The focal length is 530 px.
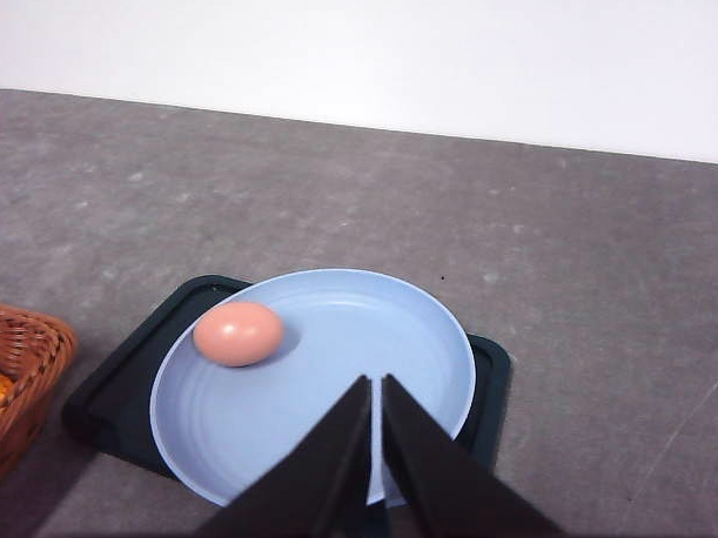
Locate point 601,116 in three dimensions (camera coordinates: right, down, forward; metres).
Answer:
(0.287, -0.181, 0.623)

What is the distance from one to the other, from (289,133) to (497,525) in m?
0.685

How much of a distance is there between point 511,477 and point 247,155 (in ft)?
1.610

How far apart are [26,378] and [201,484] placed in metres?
0.113

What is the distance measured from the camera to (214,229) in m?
0.527

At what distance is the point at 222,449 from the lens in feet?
1.050

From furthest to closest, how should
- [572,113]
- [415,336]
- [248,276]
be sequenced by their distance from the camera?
1. [572,113]
2. [248,276]
3. [415,336]

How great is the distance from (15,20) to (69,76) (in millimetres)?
104

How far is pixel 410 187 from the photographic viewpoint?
585mm

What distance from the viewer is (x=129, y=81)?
79.6cm

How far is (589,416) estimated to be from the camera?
34.0 centimetres

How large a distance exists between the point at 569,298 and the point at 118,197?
1.532ft

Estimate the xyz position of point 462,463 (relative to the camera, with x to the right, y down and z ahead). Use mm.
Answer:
(16, 30, 82)

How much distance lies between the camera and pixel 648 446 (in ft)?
1.053

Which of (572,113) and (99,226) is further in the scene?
(572,113)

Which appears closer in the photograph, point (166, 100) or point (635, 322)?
point (635, 322)

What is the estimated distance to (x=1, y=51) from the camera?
836 millimetres

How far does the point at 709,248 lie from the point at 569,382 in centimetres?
23.2

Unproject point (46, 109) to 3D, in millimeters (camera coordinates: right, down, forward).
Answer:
(-458, -234, 795)

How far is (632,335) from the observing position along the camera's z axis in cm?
39.6

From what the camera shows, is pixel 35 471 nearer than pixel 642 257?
Yes

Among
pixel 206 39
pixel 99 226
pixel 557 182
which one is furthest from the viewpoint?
pixel 206 39

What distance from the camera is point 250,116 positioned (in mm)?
758
